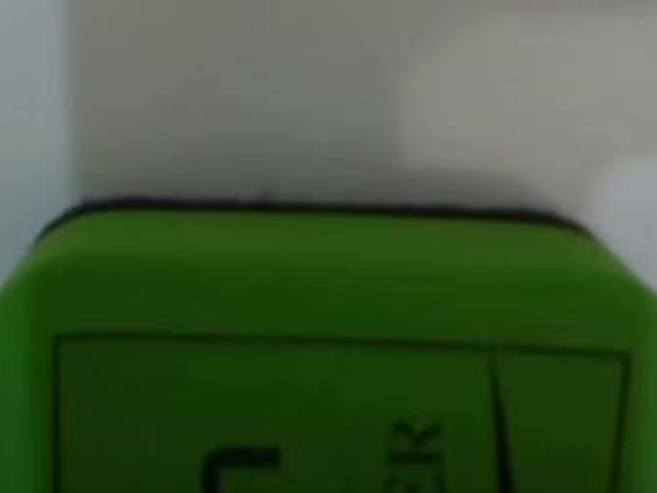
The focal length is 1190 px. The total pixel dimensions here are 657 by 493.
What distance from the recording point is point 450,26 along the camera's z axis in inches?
4.02

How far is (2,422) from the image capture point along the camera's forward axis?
8.9 centimetres

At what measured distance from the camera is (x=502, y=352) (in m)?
0.091

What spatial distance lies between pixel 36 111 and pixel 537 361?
0.047 metres

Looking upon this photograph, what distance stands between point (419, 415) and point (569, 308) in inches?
0.54

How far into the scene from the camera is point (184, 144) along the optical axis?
104mm

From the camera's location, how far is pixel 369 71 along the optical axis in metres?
0.103

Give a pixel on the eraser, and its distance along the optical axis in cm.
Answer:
(326, 484), 9.2 cm

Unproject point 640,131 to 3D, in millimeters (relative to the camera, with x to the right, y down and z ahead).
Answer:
(27, -10, 106)

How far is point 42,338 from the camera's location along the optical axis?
0.088 meters

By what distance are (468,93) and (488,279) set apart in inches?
0.81

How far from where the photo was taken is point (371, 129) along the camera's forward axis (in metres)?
0.105

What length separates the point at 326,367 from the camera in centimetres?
9.0

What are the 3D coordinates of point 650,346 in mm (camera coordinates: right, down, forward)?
(24, 8, 92)
